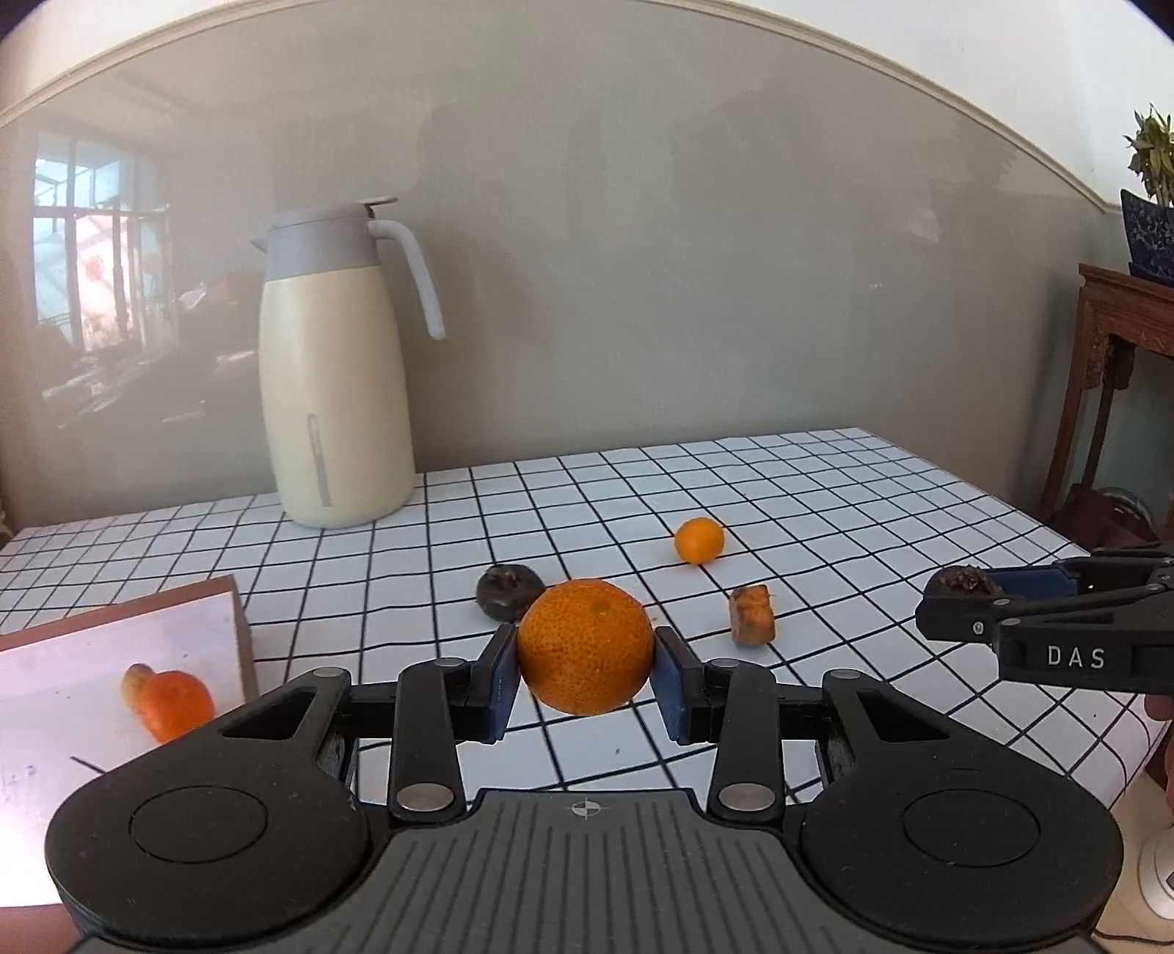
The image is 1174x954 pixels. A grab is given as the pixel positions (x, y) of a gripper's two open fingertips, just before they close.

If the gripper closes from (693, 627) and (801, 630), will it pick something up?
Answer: Yes

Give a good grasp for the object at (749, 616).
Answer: [[712, 632], [783, 628]]

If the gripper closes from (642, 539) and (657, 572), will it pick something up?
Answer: No

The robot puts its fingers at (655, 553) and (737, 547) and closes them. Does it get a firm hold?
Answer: Yes

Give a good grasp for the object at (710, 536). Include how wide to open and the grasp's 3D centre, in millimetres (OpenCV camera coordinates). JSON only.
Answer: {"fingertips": [[655, 555], [739, 549]], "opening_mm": 64, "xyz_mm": [80, 33, 390]}

